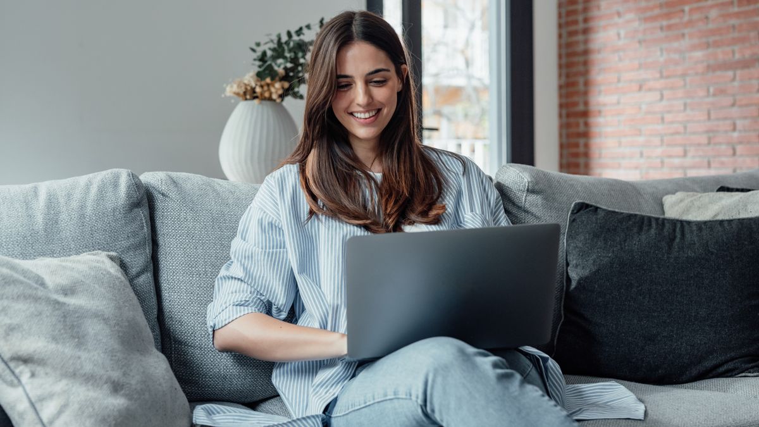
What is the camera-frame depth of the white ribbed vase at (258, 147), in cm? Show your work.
Edge pixels: (257, 100), (257, 184)
True size parallel to the image plane ≈ 28.4 cm
Apparent size = 184 - 100 = 84 px
Focal length ≈ 720 px
Depth = focal length × true size / apparent size = 720 × 28.4 / 84 = 243.4 cm
